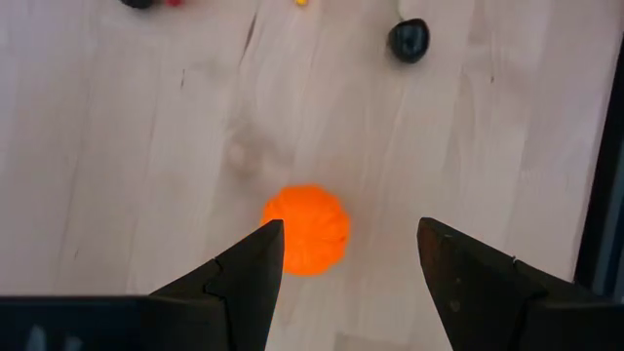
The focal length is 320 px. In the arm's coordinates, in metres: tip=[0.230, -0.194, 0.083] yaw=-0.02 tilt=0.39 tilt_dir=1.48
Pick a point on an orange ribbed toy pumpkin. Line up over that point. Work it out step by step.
Orange ribbed toy pumpkin: at (308, 209)
Going straight down, the gripper lands at: (330, 218)
Offset right in the image ≈ -0.012 m
Offset up in the image ≈ 0.005 m
Image right, in the arm's axes = (cos(yaw), sin(yaw)) = (cos(-0.02), sin(-0.02)) = (1.000, -0.020)
Image up, in the arm's axes = (-sin(yaw), cos(yaw)) = (0.020, 1.000)
Move = offset right × image right + offset up × image up = -0.012 × (1.000, -0.020) + 0.005 × (0.020, 1.000) = (-0.012, 0.005) m
Target = tip + move = (0.230, -0.194) + (-0.012, 0.005) = (0.218, -0.189) m
Length of the move = √((-0.012)² + 0.005²) = 0.013 m
Already lined up (within 0.02 m)? 0.013 < 0.02, so yes
